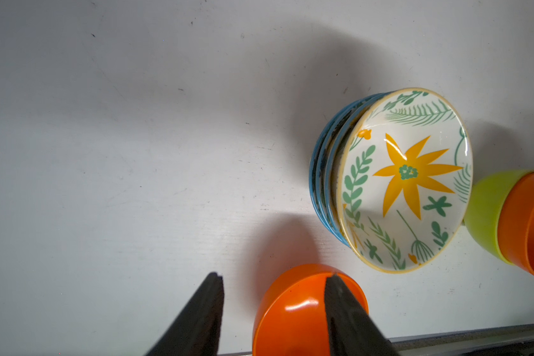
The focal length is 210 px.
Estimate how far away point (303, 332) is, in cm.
22.6
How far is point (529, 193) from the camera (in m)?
0.224
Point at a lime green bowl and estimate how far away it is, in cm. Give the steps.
Location: (492, 189)
Edges: (485, 249), (507, 171)
Size in pixels = sqrt((507 - 485)**2 + (249 - 171)**2) = 81 px
Real size ~ 9.3 cm
Depth = focal length * real size / size in pixels = 210 * 9.3 / 81 = 24.1 cm
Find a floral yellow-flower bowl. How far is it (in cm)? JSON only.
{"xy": [405, 162], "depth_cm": 19.4}
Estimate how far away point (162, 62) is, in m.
0.178
